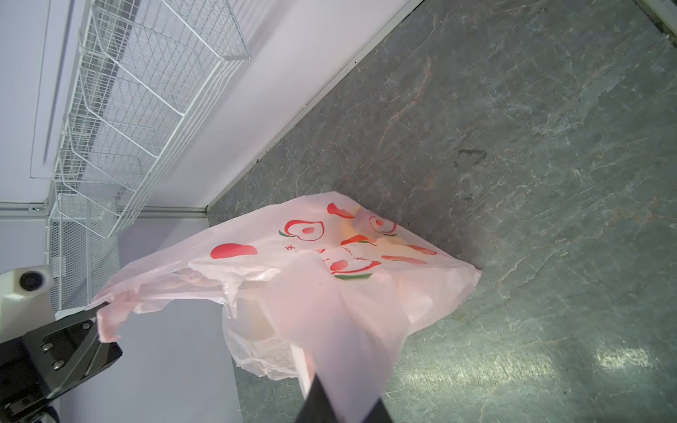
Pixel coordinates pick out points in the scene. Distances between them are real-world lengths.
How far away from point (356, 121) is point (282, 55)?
0.654ft

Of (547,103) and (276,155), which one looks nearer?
(547,103)

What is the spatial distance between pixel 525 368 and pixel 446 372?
11.5 cm

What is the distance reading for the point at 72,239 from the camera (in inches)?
22.82

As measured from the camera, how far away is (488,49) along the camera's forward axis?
1.254 feet

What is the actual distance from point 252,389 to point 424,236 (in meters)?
0.687

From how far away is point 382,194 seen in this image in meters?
0.483

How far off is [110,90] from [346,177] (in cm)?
47.0

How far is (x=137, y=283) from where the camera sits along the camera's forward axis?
0.255 m

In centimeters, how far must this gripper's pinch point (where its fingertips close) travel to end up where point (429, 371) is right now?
42.3

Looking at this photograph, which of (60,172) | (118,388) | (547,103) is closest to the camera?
(547,103)

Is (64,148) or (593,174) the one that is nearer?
(593,174)

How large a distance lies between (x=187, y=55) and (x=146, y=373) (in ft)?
2.602

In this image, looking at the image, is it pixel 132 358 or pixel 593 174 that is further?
pixel 132 358

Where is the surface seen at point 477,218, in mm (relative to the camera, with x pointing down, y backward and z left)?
(20, -383, -218)

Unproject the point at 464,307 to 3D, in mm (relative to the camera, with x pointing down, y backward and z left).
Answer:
(157, -389, -201)

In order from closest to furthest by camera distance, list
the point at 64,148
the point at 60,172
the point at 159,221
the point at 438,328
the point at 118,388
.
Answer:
1. the point at 438,328
2. the point at 64,148
3. the point at 60,172
4. the point at 118,388
5. the point at 159,221

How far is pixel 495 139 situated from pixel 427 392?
0.419 metres

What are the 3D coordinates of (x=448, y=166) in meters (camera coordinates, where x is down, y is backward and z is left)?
(-0.061, -0.412, -0.184)

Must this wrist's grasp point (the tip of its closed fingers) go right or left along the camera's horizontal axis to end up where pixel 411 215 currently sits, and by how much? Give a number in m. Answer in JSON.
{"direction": "right", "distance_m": 0.131}

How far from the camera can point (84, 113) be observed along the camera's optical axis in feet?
1.407

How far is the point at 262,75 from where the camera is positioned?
523 millimetres

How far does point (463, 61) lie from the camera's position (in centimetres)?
40.2

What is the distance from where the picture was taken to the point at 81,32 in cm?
33.9

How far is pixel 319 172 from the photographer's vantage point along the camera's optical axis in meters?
0.583

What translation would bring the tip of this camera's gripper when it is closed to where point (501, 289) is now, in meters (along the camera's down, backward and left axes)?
(0.070, -0.267, -0.244)

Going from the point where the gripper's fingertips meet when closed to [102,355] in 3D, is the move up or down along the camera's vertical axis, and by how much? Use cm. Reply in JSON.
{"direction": "down", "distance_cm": 10.9}
